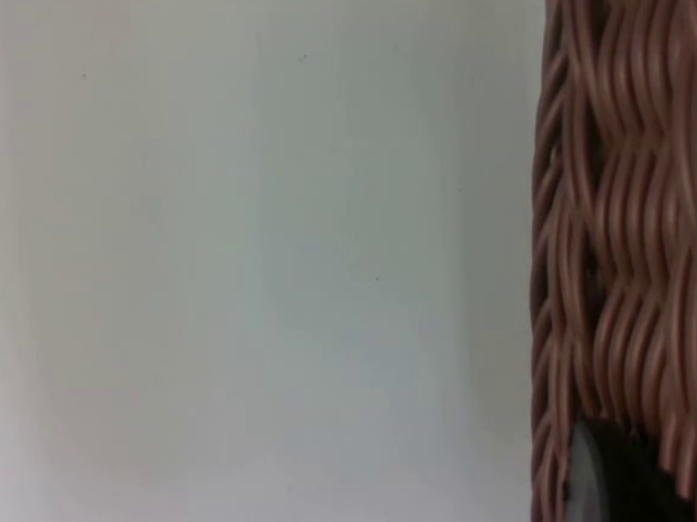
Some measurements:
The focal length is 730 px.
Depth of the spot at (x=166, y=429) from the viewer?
273 mm
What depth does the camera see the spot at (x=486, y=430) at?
331 mm
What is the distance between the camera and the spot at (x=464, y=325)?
326 mm
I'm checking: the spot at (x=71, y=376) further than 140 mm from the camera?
Yes
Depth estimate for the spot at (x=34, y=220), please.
254 mm
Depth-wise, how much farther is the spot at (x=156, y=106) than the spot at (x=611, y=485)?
154 mm
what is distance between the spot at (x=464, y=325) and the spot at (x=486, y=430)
49 mm
